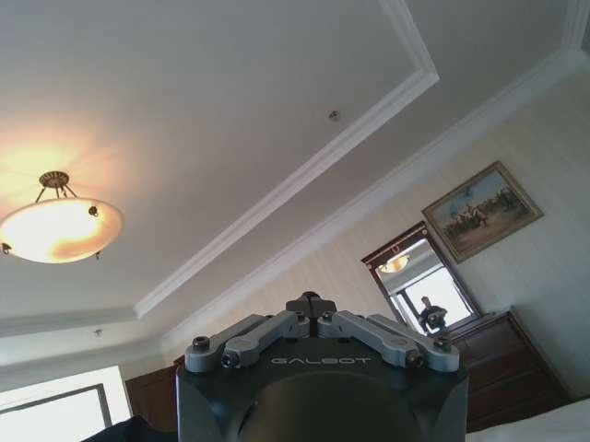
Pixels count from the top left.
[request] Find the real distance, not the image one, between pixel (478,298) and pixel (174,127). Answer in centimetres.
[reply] 283.2cm
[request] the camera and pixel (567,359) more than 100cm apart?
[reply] Yes
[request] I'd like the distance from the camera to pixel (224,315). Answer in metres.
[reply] 4.704m
